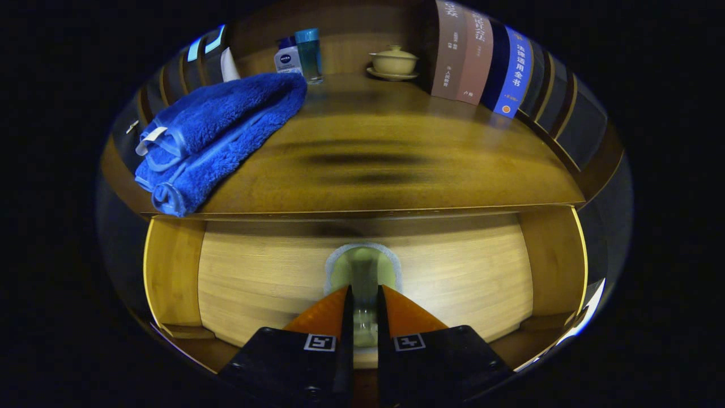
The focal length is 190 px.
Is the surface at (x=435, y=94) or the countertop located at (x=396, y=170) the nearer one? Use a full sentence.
Comparing the surface at (x=435, y=94) and the countertop located at (x=396, y=170), the smaller distance from the camera belongs to the countertop located at (x=396, y=170).
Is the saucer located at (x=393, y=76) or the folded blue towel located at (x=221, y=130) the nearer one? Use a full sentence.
Comparing the saucer located at (x=393, y=76) and the folded blue towel located at (x=221, y=130), the smaller distance from the camera belongs to the folded blue towel.
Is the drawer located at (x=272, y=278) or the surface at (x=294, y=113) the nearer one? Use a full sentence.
Comparing the drawer located at (x=272, y=278) and the surface at (x=294, y=113), the smaller distance from the camera belongs to the drawer located at (x=272, y=278).
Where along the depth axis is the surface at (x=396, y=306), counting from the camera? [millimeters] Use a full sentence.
The range from the camera to the surface at (x=396, y=306) is 96 mm.
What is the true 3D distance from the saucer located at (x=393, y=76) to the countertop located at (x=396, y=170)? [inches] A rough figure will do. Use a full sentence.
The distance of the saucer located at (x=393, y=76) from the countertop located at (x=396, y=170) is about 9 in.
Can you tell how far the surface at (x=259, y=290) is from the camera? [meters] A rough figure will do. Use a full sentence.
Along the camera's viewing axis, the surface at (x=259, y=290) is 0.11 m out.
